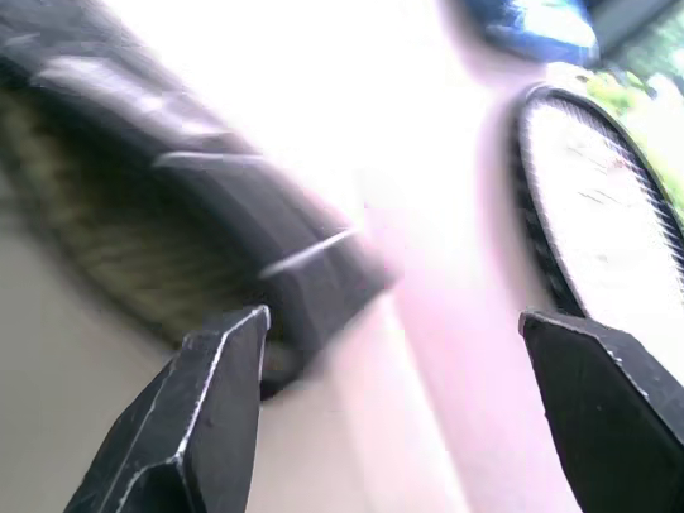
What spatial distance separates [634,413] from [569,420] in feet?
0.058

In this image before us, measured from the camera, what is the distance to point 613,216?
413 millimetres

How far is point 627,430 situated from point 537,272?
294 mm

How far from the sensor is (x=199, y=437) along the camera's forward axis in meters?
0.063

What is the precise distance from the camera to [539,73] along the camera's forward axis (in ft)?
1.604

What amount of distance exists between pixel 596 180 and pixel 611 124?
0.103 metres

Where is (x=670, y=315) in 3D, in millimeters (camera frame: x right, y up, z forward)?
(267, -48, 392)

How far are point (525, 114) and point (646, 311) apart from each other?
0.604ft

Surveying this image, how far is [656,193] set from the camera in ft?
1.583

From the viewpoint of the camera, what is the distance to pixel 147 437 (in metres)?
0.061

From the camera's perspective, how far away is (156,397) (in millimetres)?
67

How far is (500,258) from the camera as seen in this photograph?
0.329 meters

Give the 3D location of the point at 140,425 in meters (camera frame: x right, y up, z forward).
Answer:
(-0.025, -0.021, 0.063)

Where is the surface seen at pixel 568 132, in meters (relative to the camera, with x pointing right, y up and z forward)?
(0.201, 0.111, 0.437)

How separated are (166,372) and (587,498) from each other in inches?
2.65

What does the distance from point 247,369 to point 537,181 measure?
1.106ft

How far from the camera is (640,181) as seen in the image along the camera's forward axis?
47.1 cm

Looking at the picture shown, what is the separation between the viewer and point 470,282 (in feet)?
1.006
